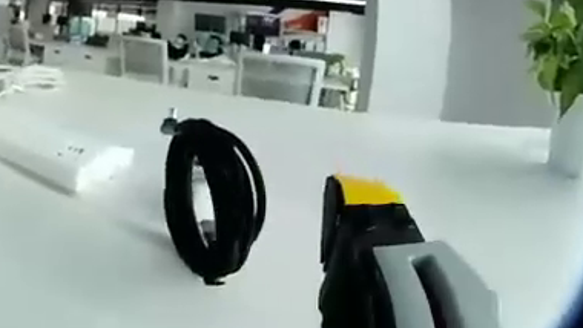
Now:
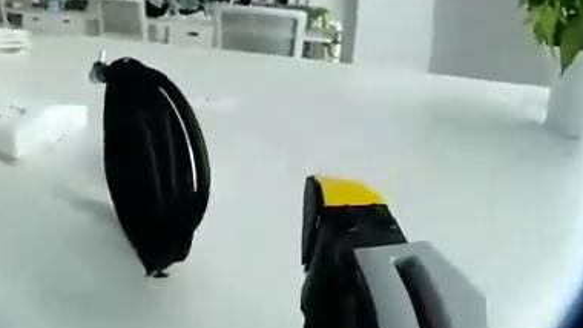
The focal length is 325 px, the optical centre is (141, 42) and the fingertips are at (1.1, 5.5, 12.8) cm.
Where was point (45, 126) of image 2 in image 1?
[99, 165]
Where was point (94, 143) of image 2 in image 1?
[146, 182]
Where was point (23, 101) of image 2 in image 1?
[79, 142]
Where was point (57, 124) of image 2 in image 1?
[108, 164]
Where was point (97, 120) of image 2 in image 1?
[153, 163]
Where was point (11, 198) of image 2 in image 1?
[69, 225]
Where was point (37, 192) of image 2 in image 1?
[96, 222]
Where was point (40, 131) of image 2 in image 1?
[95, 169]
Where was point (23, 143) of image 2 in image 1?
[82, 179]
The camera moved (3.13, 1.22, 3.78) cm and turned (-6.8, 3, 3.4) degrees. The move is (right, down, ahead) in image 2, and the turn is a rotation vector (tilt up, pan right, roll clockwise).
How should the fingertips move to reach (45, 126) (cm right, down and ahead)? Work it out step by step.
Same point in image 1: (99, 165)
Lens distortion: too large to triangulate
Depth ≈ 24.5 cm
Right of the camera ≈ -7.6 cm
Down from the camera ≈ 6.7 cm
From the fingertips = (right, down, depth) − fingertips = (-7.6, 6.7, 24.5) − (1.1, 5.5, 12.8) = (-8.7, 1.2, 11.7) cm
Is that point where the fingertips would close? no
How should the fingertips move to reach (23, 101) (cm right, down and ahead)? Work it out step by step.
Same point in image 1: (79, 142)
Lens distortion: too large to triangulate
Depth ≈ 26.1 cm
Right of the camera ≈ -10.0 cm
Down from the camera ≈ 5.1 cm
From the fingertips = (right, down, depth) − fingertips = (-10.0, 5.1, 26.1) − (1.1, 5.5, 12.8) = (-11.1, -0.4, 13.3) cm
Is that point where the fingertips would close? no
